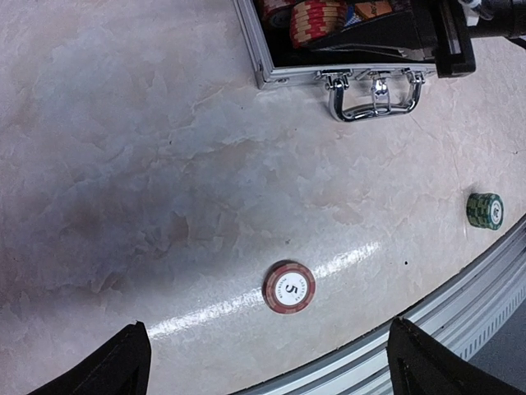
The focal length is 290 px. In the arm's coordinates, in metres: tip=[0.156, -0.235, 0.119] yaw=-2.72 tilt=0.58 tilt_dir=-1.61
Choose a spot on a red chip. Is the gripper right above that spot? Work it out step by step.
Red chip: at (289, 285)
Going straight down, the gripper lands at: (221, 278)
Error right in the image ≈ 0.050 m
Error up in the image ≈ -0.008 m
Image right, in the arm's axes = (cos(yaw), sin(yaw)) = (cos(-2.72), sin(-2.72)) = (-0.912, -0.409)
Image up, in the arm's axes = (-sin(yaw), cos(yaw)) = (0.409, -0.912)
Move = error right · image right + error up · image up = 0.050 · (-0.912, -0.409) + (-0.008) · (0.409, -0.912) = (-0.049, -0.013) m
Target = tip + move = (0.156, -0.235) + (-0.049, -0.013) = (0.107, -0.248) m
Distance to move = √((-0.049)² + (-0.013)²) = 0.051 m
Lined up (within 0.02 m)? 0.051 ≥ 0.02, so no
